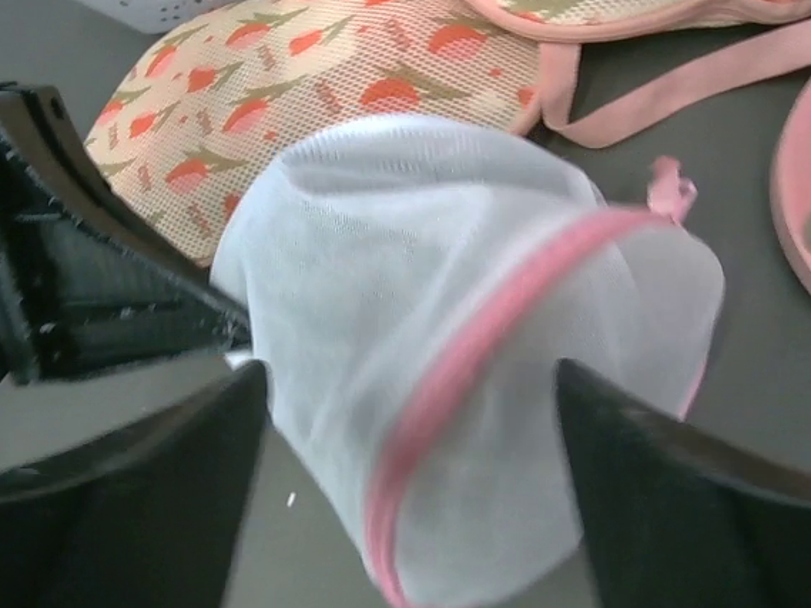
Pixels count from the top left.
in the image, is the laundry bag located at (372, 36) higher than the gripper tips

Yes.

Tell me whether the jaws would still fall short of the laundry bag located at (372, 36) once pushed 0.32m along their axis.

No.

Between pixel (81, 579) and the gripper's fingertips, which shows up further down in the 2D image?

Pixel (81, 579).

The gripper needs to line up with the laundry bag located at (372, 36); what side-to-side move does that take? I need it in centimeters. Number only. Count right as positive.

-2.3

